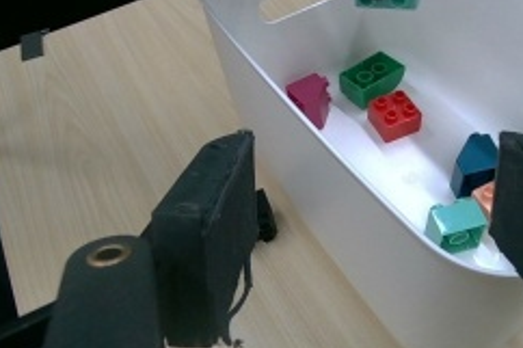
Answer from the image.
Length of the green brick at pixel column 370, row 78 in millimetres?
roughly 54 mm
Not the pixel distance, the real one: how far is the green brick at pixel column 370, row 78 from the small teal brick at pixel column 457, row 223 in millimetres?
roughly 151 mm
